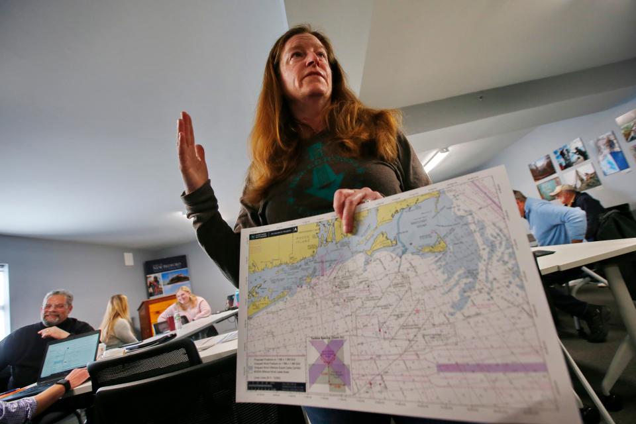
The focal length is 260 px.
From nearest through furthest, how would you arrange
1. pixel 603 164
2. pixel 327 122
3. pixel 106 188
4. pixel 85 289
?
pixel 327 122
pixel 106 188
pixel 603 164
pixel 85 289

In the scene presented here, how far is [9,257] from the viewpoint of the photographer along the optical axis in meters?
4.55

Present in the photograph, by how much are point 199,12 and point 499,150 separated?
24.1 ft

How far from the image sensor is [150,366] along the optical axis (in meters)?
1.02

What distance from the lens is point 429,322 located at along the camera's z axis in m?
0.42

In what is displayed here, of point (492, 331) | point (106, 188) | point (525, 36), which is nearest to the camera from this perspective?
point (492, 331)

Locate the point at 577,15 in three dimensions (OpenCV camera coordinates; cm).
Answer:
(264, -200, 261)

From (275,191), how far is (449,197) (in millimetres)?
464

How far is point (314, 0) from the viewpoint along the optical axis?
185 centimetres

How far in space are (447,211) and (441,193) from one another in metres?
0.04

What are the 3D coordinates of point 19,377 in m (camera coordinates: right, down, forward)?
(-2.99, 1.66, 2.57)

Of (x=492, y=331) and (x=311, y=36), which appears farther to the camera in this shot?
(x=311, y=36)

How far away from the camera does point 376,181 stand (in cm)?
68

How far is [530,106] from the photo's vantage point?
359cm

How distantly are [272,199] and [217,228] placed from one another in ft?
0.56

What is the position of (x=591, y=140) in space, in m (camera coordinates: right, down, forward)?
(4.87, -1.28, 4.55)

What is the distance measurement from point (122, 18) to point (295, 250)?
2179 millimetres

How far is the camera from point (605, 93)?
11.9 ft

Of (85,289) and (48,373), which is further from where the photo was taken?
(85,289)

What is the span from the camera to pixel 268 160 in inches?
32.3

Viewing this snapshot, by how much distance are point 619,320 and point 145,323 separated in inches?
338

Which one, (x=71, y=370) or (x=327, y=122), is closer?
(x=327, y=122)

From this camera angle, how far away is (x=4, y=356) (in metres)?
2.65
